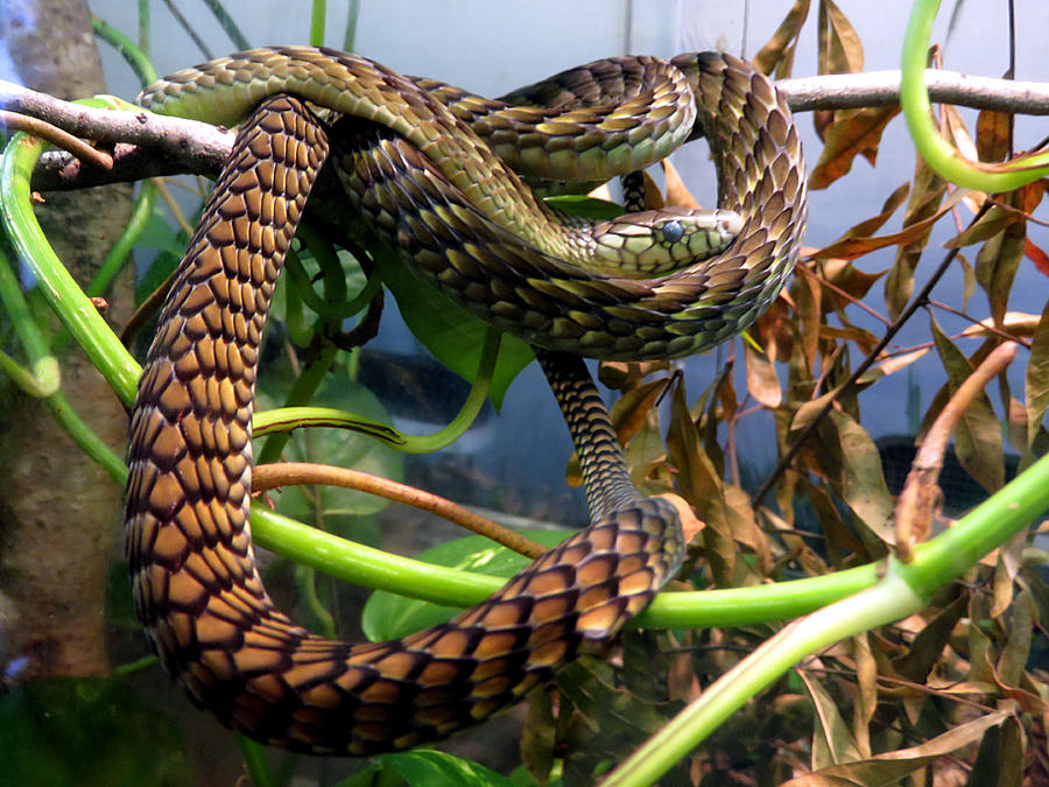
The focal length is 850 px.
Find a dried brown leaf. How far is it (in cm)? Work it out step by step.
Pixel: (702, 487)
Opposite edges: (674, 390), (730, 581)
Span in pixels = √((730 − 674)² + (581 − 390)²) = 199 px
Physical span ≈ 7.4 cm
Depth = focal length × physical span ÷ span in pixels = 850 × 7.4 ÷ 199 = 31.6 cm
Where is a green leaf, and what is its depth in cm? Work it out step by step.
Pixel: (451, 556)
Opposite edges: (363, 629), (570, 533)
Span in pixels = √((570 − 363)² + (629 − 533)²) = 228 px
Physical span ≈ 8.2 cm
Depth = focal length × physical span ÷ span in pixels = 850 × 8.2 ÷ 228 = 30.6 cm
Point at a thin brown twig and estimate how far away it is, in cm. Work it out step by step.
Pixel: (864, 365)
Opposite edges: (754, 505), (990, 206)
Span in pixels = √((990 − 754)² + (505 − 206)²) = 381 px
Physical span ≈ 14.7 cm
Depth = focal length × physical span ÷ span in pixels = 850 × 14.7 ÷ 381 = 32.8 cm
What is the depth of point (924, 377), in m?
0.40
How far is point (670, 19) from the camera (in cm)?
44.2
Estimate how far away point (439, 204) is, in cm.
25.5
